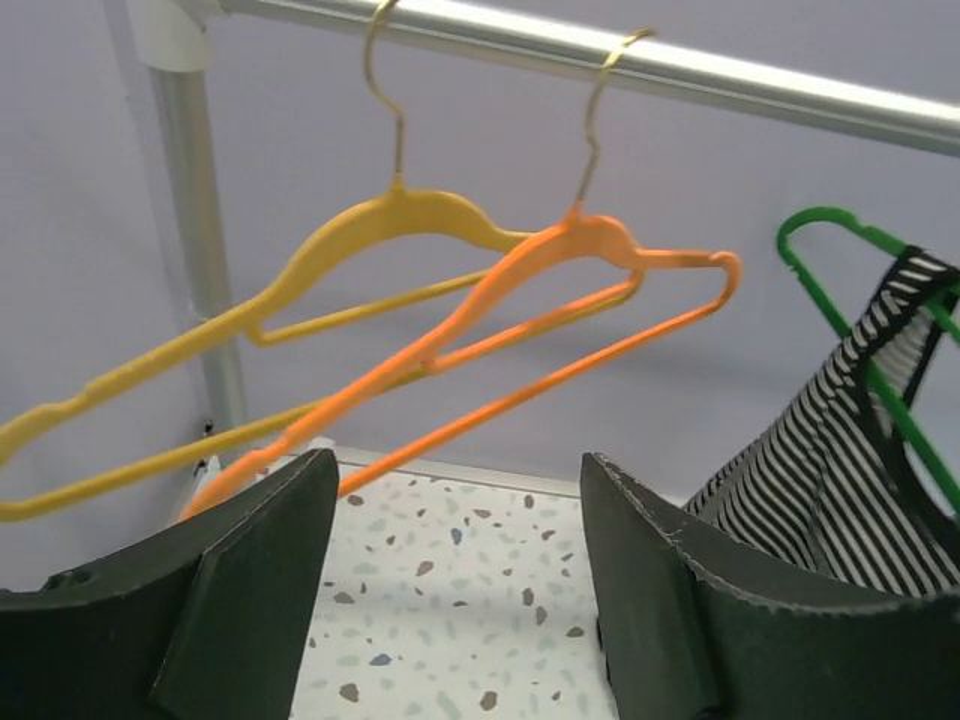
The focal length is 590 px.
In a depth image where larger numbers mean farther from the camera, which would have the larger value, the hook at (398,146) or the rack pole at (447,26)?
=> the hook
If the hook at (398,146) were removed, would the number of items to the left of the gripper, from the camera's view, go down?
=> yes
Which of the hook at (398,146) or the rack pole at (447,26) would a ball rolled straight from the camera at constant speed take longer to hit, if aimed at each in turn?
=> the hook
